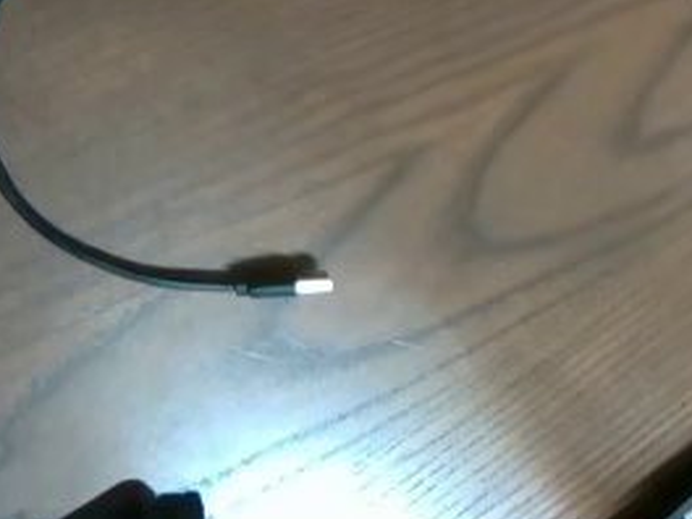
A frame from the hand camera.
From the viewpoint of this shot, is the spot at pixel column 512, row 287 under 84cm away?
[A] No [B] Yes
B
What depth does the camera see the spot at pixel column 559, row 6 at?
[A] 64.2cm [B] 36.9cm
B
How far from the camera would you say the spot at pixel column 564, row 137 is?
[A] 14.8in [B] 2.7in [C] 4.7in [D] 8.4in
A
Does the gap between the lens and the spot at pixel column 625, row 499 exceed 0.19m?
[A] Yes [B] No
A
